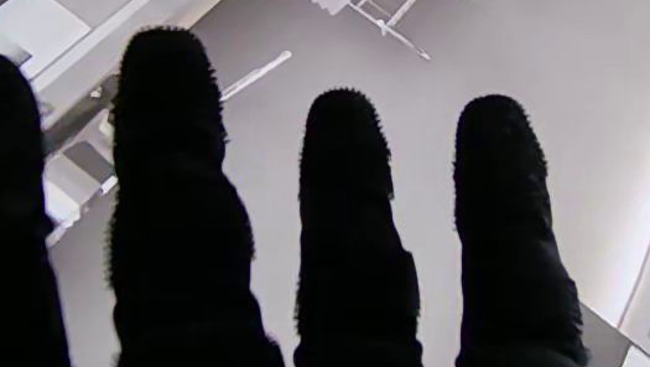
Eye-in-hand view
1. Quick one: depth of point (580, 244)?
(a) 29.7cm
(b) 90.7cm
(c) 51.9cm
c
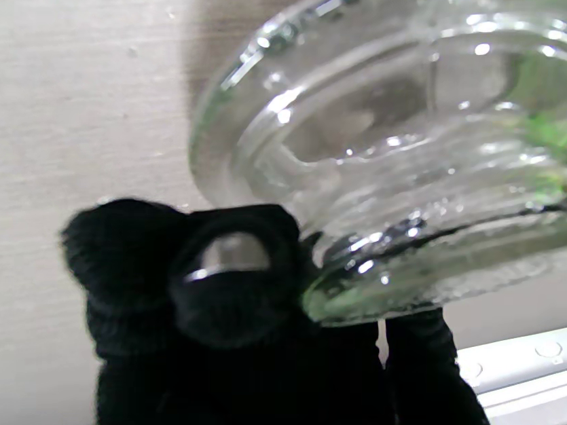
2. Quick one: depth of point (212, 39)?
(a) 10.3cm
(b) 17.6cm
a
